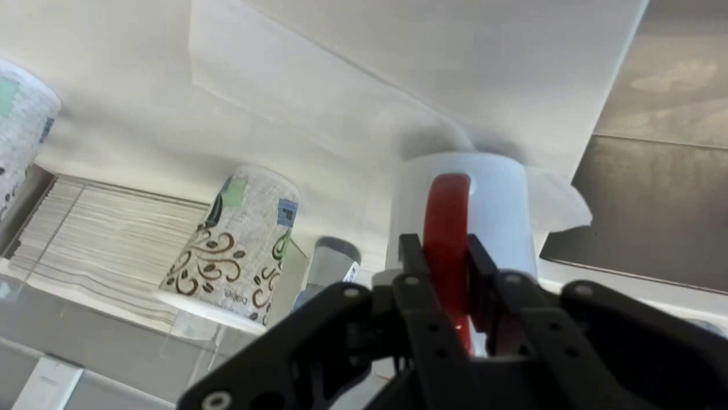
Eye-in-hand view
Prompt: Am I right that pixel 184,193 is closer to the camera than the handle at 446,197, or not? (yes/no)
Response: no

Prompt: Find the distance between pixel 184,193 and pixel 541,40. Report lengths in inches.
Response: 15.3 in

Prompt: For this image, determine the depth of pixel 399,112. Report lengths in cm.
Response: 22.7 cm

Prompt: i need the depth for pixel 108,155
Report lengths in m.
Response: 0.411 m

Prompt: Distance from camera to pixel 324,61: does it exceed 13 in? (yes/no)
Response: no

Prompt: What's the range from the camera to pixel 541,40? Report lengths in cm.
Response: 16.4 cm

